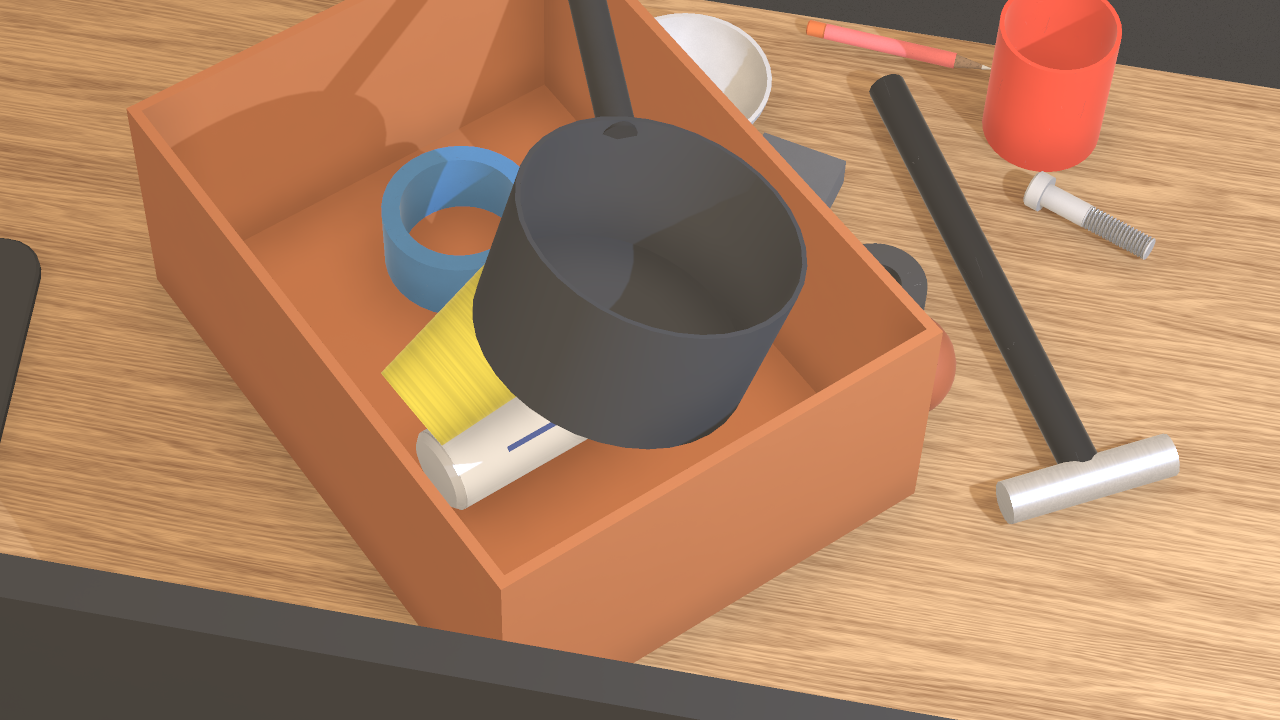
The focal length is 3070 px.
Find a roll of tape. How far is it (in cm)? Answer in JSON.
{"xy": [429, 195], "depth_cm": 197.0}
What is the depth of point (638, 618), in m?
1.763
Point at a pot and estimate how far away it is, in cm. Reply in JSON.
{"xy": [641, 259], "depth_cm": 180.6}
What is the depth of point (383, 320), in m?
1.936
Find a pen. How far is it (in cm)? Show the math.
Location: (890, 46)
Edge pixels: (807, 27), (990, 68)
Size in pixels = sqrt((990 - 807)^2 + (68 - 27)^2) = 188 px
Actual size ≈ 12.6 cm
Depth = focal length * actual size / size in pixels = 3070 * 12.6 / 188 = 205.8 cm
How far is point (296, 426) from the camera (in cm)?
183.4
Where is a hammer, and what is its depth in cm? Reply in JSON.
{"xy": [1016, 339], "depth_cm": 191.2}
